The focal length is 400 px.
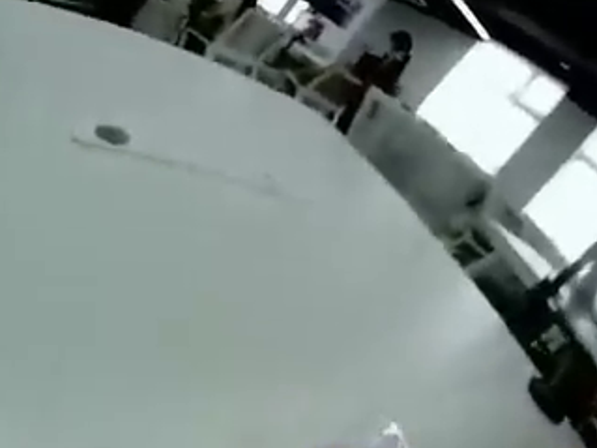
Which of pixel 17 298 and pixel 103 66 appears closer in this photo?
pixel 17 298

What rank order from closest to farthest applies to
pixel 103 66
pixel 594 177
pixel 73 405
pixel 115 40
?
pixel 73 405
pixel 103 66
pixel 115 40
pixel 594 177

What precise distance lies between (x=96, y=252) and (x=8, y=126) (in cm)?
17.7

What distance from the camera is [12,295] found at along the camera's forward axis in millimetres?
181

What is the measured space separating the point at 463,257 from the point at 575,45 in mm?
3374

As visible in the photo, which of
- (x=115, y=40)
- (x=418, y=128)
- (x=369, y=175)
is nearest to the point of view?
(x=115, y=40)

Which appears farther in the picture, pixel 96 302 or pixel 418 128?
pixel 418 128

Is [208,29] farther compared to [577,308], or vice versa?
[208,29]

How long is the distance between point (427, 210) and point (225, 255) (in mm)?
767

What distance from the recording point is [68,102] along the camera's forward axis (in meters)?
0.38

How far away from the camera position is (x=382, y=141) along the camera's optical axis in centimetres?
110.3

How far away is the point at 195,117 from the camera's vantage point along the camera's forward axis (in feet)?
1.85

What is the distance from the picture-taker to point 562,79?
13.446ft

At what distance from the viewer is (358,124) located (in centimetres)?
117.1

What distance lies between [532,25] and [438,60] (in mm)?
1928

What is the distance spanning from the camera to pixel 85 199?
28.4cm

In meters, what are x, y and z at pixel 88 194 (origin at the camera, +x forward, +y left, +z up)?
(0.290, 0.170, 0.029)

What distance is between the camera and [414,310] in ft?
1.58

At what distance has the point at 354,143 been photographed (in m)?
1.18

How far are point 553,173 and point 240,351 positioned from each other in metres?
5.02

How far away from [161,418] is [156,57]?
713 millimetres

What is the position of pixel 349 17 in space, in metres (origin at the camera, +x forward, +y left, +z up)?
(3.409, -0.450, 1.987)

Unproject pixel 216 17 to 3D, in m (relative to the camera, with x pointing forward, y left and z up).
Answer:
(2.437, 0.571, 1.436)
